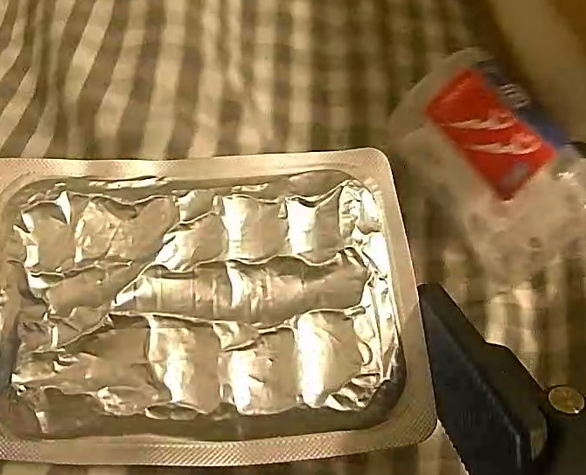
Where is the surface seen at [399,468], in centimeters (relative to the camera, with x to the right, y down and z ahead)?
(4.1, 8.4, 18.1)

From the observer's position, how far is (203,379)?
106 mm

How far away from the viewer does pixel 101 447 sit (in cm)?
10.2

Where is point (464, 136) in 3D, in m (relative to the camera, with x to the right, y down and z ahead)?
(0.069, -0.037, 0.205)

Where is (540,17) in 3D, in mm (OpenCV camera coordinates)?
(123, -97, 224)

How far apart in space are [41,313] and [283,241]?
0.177 ft

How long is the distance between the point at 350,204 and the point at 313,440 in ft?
0.17

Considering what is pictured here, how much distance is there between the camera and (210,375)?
0.11 metres

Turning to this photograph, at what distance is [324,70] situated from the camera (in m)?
0.26

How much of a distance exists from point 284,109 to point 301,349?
162mm

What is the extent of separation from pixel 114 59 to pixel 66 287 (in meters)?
0.14

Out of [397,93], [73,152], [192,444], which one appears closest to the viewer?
[192,444]

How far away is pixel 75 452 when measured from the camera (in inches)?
3.97

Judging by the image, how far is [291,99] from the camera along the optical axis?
251 mm

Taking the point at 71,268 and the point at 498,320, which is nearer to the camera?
the point at 71,268

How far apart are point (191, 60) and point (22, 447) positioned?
0.17 metres

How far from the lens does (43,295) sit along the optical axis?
0.350 feet

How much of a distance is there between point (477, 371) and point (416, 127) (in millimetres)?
148

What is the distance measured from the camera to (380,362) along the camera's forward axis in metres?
0.11

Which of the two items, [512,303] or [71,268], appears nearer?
[71,268]

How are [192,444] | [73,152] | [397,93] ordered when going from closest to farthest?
1. [192,444]
2. [73,152]
3. [397,93]

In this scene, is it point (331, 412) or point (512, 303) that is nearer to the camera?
point (331, 412)

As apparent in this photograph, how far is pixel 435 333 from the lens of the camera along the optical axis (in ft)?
0.36
